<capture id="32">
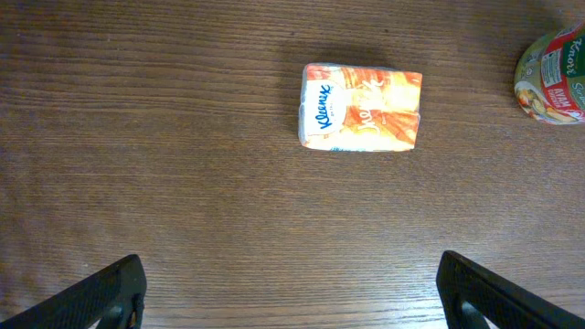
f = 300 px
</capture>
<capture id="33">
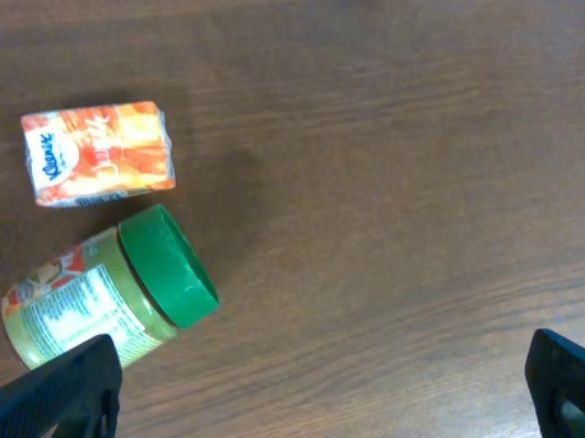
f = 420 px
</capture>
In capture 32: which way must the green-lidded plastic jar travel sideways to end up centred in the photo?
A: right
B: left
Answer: B
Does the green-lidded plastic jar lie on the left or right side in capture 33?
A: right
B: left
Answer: B
